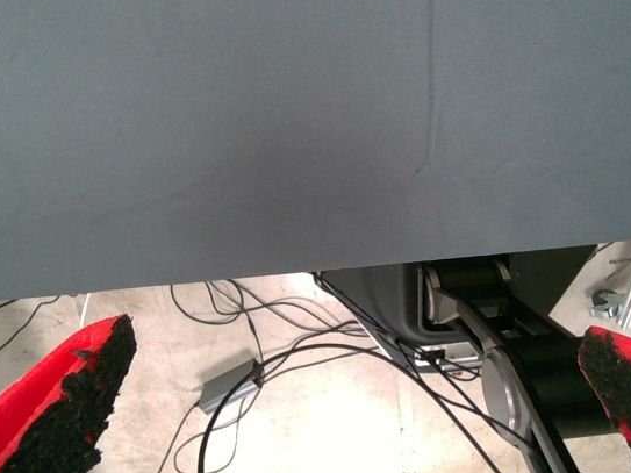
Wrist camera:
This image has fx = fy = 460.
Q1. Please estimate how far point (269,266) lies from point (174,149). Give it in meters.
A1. 0.096

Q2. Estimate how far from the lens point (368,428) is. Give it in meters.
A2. 1.405

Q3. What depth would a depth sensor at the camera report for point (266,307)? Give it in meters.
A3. 1.211

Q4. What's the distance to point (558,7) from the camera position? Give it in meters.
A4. 0.245

